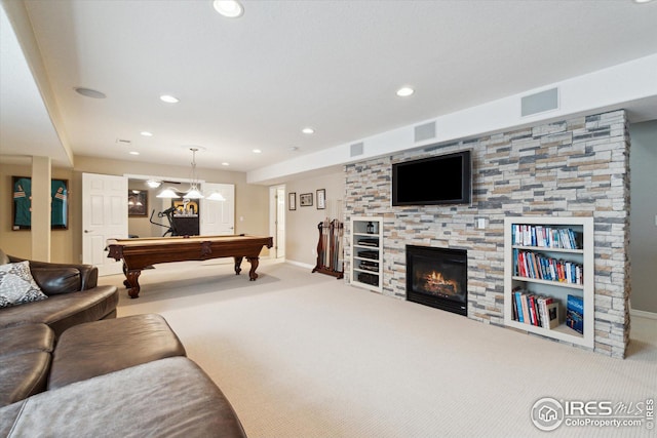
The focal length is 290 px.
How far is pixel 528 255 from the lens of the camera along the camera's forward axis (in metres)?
3.04

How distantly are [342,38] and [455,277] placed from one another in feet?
9.88

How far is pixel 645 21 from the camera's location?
73.0 inches

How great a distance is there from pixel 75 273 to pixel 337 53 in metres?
3.27

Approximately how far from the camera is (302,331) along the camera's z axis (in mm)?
3002

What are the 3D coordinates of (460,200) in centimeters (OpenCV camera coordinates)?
(154, -22, 339)

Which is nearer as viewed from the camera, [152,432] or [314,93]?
[152,432]

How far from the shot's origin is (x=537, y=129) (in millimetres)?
2955

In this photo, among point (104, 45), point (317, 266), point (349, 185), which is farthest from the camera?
point (317, 266)

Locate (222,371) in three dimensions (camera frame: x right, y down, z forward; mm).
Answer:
(-815, 1174, 2232)

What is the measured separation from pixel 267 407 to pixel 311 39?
8.08 ft

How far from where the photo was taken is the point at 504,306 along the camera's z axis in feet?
10.4

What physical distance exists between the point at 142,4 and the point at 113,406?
2062mm

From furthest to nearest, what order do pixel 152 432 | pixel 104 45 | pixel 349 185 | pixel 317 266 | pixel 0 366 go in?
pixel 317 266 > pixel 349 185 > pixel 104 45 > pixel 0 366 > pixel 152 432

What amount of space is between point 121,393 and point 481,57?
120 inches

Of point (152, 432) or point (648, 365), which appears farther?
point (648, 365)

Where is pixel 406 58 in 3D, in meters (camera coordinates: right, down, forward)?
(0.62, -1.27, 2.31)

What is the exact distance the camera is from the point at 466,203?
3.36 meters

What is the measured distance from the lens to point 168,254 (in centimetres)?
440

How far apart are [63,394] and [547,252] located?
3922mm

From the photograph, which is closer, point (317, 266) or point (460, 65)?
point (460, 65)

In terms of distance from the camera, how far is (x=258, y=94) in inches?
117

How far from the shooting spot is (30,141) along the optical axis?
142 inches
